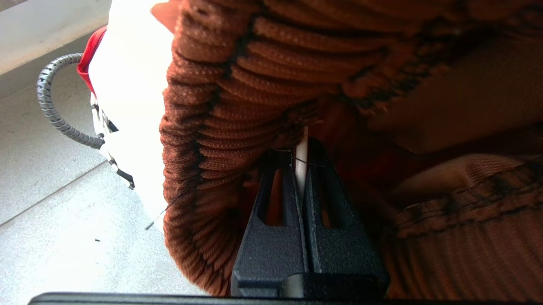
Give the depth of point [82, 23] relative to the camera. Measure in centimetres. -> 57.3
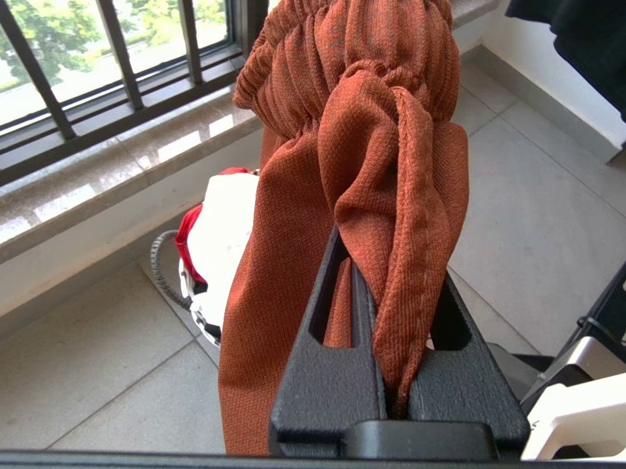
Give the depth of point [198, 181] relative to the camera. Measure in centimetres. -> 95.5
